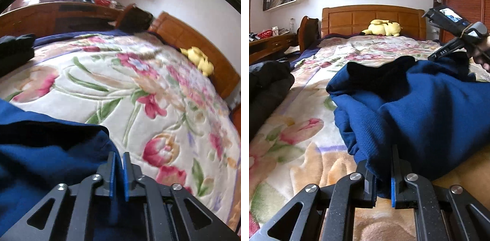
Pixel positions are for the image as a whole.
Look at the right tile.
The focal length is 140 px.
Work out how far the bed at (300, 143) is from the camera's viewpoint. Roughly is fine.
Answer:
0.20 m.
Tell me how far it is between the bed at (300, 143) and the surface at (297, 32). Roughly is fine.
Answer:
1.93 m.
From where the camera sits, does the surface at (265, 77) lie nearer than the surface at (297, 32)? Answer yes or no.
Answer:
Yes.
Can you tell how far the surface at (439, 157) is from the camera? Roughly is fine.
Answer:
0.12 m.
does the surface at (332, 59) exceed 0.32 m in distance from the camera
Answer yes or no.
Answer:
Yes.
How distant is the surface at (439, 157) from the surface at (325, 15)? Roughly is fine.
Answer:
2.01 m.
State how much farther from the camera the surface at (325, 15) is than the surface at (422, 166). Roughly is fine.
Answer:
1.32 m.
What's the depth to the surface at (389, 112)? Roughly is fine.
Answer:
0.13 m.
